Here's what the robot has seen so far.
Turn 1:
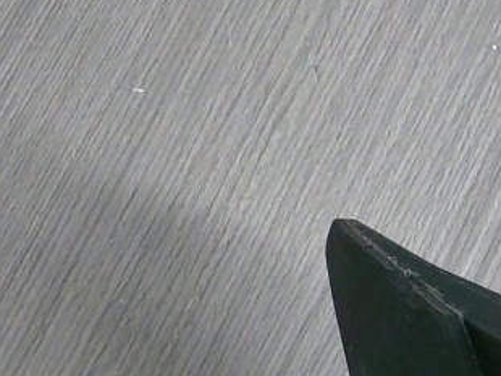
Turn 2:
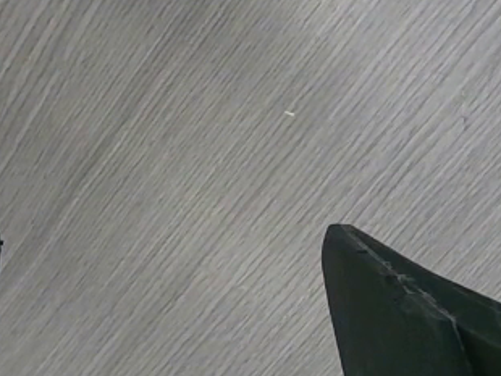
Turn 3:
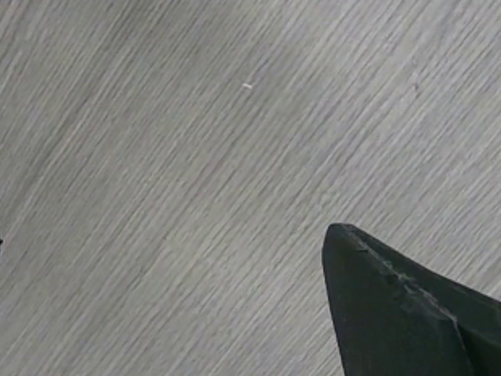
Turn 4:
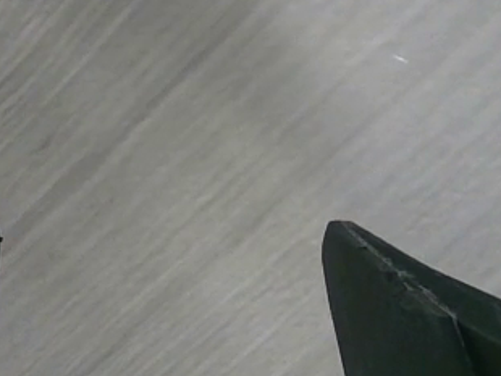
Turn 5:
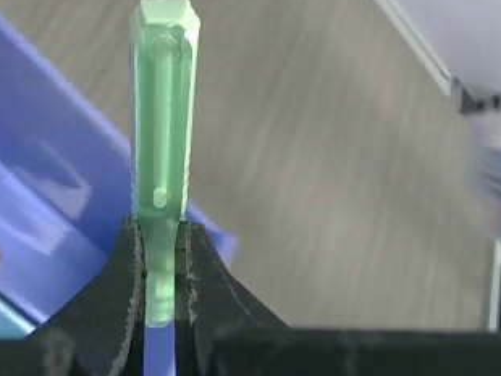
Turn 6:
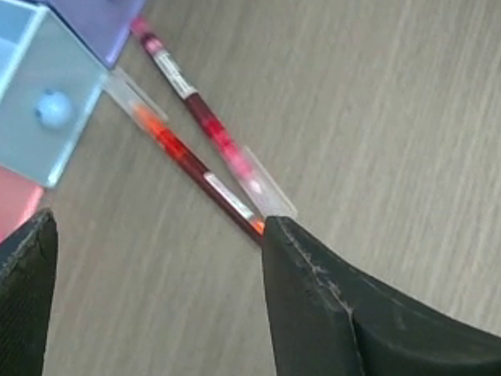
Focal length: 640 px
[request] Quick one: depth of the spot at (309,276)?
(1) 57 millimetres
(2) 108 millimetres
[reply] 2
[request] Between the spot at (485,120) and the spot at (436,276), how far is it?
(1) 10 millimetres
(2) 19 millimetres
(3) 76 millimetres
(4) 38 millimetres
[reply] 3
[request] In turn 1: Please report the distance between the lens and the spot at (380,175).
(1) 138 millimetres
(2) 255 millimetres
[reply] 2
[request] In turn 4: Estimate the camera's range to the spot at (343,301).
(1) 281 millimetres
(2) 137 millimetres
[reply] 2
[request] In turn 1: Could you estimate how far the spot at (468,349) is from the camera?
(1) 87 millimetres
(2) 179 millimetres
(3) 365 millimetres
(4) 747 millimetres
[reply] 1
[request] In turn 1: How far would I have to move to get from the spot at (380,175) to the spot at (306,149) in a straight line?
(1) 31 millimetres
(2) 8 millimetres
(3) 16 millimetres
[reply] 1
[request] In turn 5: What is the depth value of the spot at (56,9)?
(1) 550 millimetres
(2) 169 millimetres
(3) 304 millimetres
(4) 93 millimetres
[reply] 3
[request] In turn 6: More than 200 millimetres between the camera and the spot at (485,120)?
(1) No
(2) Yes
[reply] 2
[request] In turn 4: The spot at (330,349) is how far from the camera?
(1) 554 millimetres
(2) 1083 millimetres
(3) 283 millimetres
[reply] 3
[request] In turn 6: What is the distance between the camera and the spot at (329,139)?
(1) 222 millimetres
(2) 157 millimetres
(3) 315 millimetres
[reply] 3
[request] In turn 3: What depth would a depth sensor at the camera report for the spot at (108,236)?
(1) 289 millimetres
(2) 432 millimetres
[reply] 1
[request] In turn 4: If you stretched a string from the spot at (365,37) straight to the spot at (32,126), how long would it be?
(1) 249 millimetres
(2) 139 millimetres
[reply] 2
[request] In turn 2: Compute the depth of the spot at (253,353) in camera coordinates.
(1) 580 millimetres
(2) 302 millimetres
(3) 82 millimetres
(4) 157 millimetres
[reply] 2
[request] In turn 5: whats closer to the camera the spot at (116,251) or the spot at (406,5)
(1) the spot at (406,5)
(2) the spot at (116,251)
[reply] 2
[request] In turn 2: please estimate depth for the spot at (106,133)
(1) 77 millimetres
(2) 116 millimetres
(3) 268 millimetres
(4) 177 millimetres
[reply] 3
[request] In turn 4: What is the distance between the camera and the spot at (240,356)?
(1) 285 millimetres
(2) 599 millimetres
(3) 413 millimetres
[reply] 1
